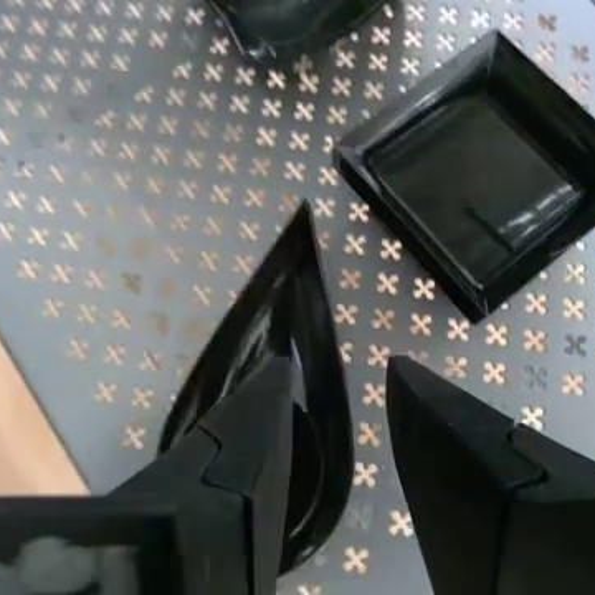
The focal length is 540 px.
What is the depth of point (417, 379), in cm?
9.2
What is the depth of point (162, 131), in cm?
18.1
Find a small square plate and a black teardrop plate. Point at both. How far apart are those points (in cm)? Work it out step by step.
Small square plate: at (498, 166), depth ≈ 15.2 cm
Black teardrop plate: at (268, 337), depth ≈ 14.9 cm
Difference across the image ≈ 8.1 cm
Depth difference = 15.2 − 14.9 = 0.3 cm
Straight-line distance = √(difference across the image² + depth difference²) = √(8.1² + 0.3²) = 8.1 cm
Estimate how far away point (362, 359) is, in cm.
15.9
